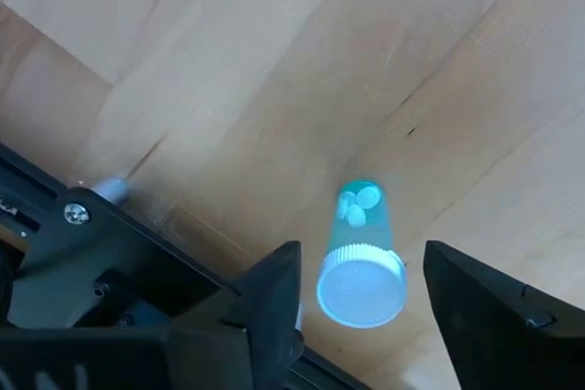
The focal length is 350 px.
What's the move from fingertips to the white cap at (361, 285), per gripper axis? Reply in plain English. You'd move 0 cm to the left, 0 cm down and 1 cm back.
